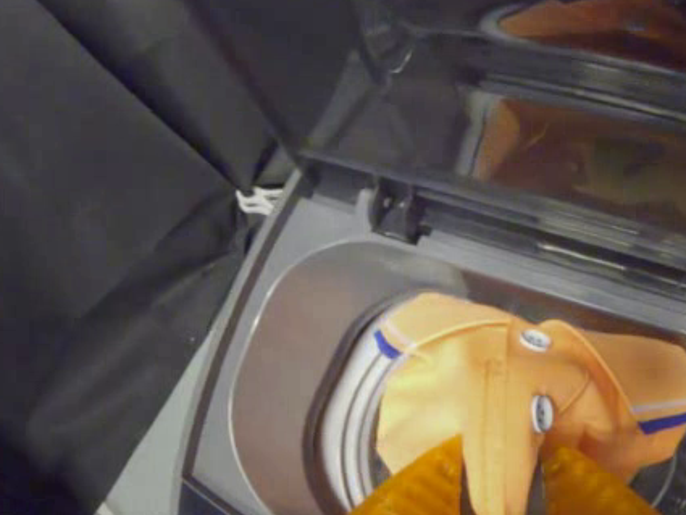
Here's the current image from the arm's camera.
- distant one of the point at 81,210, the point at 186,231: the point at 186,231
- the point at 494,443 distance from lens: 0.121 meters
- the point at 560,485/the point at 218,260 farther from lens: the point at 218,260
